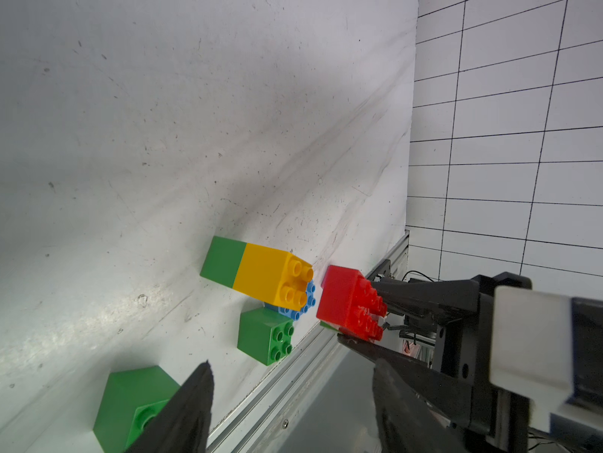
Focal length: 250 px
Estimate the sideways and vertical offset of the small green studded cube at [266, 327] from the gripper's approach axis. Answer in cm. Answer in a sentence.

To center the small green studded cube at [266, 327] on the tool axis, the gripper moves 1.3 cm to the left and 8.2 cm down.

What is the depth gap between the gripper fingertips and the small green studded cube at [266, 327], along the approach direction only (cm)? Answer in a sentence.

Counting only the direction the gripper points, the small green studded cube at [266, 327] is ahead of the jaw tips by 9.7 cm.

